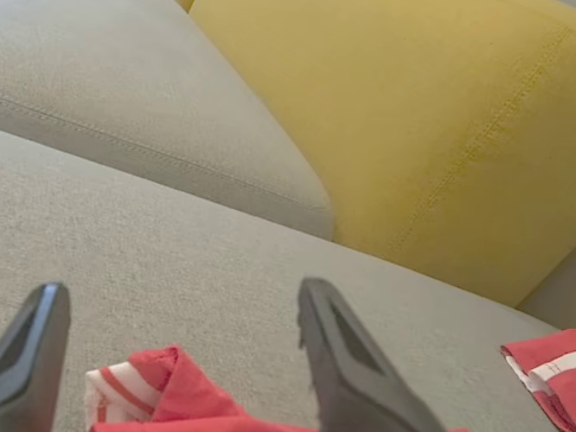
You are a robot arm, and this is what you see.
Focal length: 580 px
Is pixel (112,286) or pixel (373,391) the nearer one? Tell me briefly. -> Pixel (373,391), I think.
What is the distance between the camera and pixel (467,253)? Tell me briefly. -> Pixel (467,253) sits about 82.9 cm away.
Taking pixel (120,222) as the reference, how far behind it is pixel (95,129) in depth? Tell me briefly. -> Just about 22.9 cm.
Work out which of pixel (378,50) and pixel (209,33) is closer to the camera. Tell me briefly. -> Pixel (378,50) is closer.
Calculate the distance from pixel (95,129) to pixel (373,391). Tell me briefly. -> Roughly 56.0 cm in a straight line.
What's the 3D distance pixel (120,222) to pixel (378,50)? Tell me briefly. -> They're about 64.6 cm apart.
